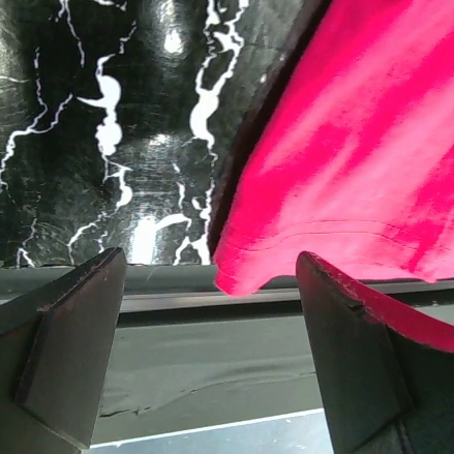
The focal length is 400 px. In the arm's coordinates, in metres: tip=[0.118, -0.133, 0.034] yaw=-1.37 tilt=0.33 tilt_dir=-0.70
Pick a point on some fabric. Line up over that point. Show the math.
Fabric: at (394, 167)
Spot straight below the gripper: (194, 215)
Offset right in the image ≈ 0.087 m
Offset up in the image ≈ 0.016 m
Image right, in the arm's axes = (cos(yaw), sin(yaw)) = (cos(-1.37), sin(-1.37)) = (0.199, -0.980)
Image up, in the arm's axes = (-sin(yaw), cos(yaw)) = (0.980, 0.199)
Move = offset right × image right + offset up × image up = 0.087 × (0.199, -0.980) + 0.016 × (0.980, 0.199) = (0.033, -0.082) m
New position = tip + move = (0.118, -0.133) + (0.033, -0.082) = (0.151, -0.215) m
Length of the move = √(0.033² + (-0.082)²) = 0.088 m
Lined up already (within 0.02 m)? 0.088 ≥ 0.02, so no
